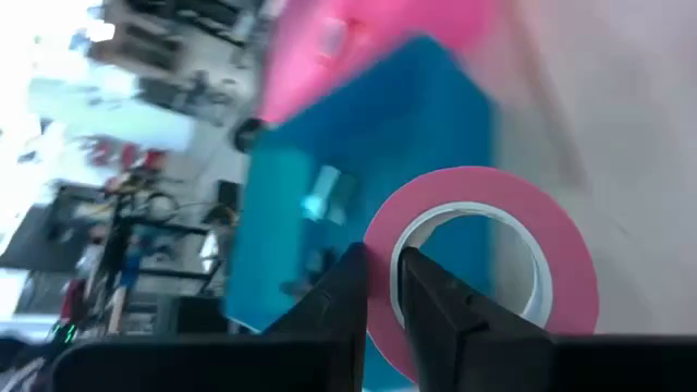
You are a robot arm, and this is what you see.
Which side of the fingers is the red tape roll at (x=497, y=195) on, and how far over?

From here, 3.2cm to the right.

